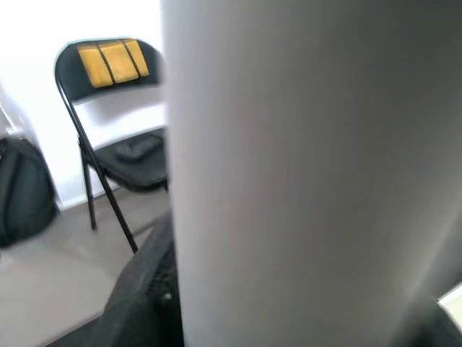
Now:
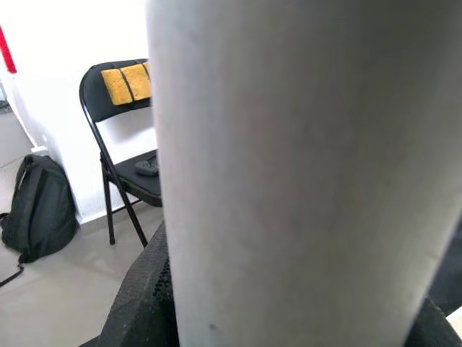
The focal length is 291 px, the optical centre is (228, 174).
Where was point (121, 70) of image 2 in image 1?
[101, 50]
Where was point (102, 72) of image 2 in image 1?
[80, 52]
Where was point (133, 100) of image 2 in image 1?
[114, 83]
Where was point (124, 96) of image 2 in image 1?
[104, 78]
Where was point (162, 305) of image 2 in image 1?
on the gripper
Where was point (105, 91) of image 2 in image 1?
[84, 72]
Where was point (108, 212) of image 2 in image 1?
[89, 198]
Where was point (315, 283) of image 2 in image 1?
out of view
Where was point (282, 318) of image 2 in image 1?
out of view
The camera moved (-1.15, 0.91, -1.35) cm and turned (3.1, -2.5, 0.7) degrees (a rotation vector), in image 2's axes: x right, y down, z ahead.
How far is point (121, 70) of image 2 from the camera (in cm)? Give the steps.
Match in image 1: (101, 50)
Lens distortion: small
With the camera's turn undone = (101, 50) rotated by (-3.1, 2.5, -0.7) degrees = (117, 72)
Parallax in x = 117 - 121 = -4 px, too small to triangulate
Depth ≈ 95.3 cm
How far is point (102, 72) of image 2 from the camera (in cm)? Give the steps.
Match in image 1: (80, 52)
Lens distortion: small
With the camera's turn undone = (80, 52) rotated by (-3.1, 2.5, -0.7) degrees = (97, 74)
Parallax in x = 97 - 102 = -5 px, too small to triangulate
Depth ≈ 92.3 cm
